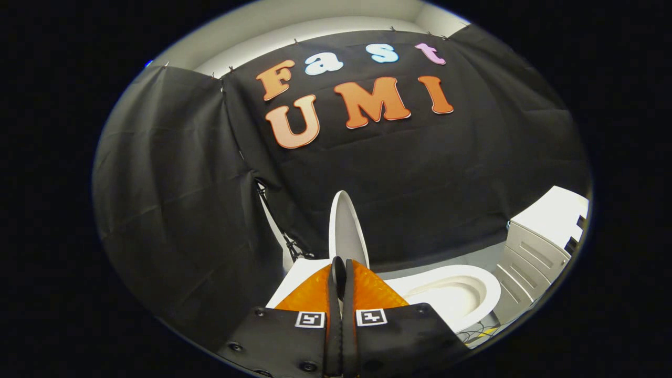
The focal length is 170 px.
### What depth does the camera see pixel <300, 92> at? Tell me briefly.
It's 32.4 inches away.

### Report the depth value at pixel <459, 162>. Tell me briefly.
36.2 inches or so.

### Depth comparison between pixel <250, 136> and pixel <285, 189>: which is farther? Tell me briefly.
Pixel <285, 189>, by depth.

### Next: pixel <390, 263> or pixel <203, 157>, which is closer to the camera? Tell me briefly.
Pixel <203, 157> sits closer.

### Report the depth value at pixel <237, 138>. Tell me briefly.
Looks like 35.5 inches.

